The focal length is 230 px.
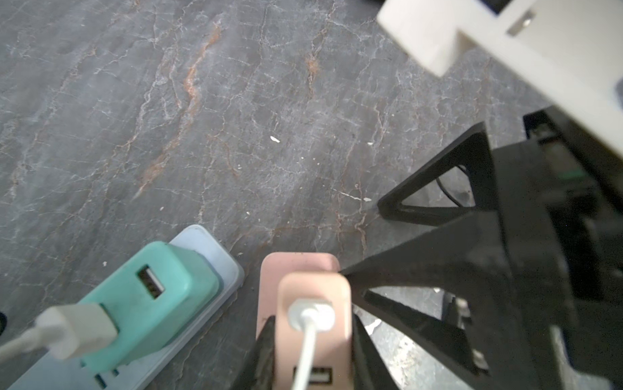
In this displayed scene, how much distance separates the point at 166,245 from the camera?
93 millimetres

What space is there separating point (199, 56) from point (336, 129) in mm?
145

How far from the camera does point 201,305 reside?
4.32 inches

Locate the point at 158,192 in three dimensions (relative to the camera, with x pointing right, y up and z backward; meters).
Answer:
(-0.115, 0.002, -0.172)

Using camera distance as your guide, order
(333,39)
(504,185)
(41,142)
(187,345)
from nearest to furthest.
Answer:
1. (504,185)
2. (187,345)
3. (41,142)
4. (333,39)

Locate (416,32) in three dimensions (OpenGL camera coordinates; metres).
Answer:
(0.030, 0.044, -0.066)

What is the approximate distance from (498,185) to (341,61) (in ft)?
0.636

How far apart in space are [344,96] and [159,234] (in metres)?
0.185

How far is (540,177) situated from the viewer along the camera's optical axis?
0.076 m

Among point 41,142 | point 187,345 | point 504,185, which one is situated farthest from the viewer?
point 41,142

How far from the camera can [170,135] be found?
7.36 inches

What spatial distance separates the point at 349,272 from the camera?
11.3 centimetres

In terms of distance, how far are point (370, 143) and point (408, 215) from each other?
68mm

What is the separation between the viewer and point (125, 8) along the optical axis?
0.739 ft

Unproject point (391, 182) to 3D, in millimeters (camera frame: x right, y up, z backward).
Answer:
(66, 10, -190)

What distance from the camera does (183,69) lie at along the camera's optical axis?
20.8 centimetres

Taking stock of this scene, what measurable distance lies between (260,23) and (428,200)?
22.9cm

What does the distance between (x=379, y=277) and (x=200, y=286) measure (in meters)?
0.076

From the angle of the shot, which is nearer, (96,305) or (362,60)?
(96,305)

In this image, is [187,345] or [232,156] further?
[232,156]

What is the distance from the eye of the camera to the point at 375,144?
0.200 meters

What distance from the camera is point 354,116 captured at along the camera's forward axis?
0.207 m

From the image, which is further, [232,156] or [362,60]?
[362,60]
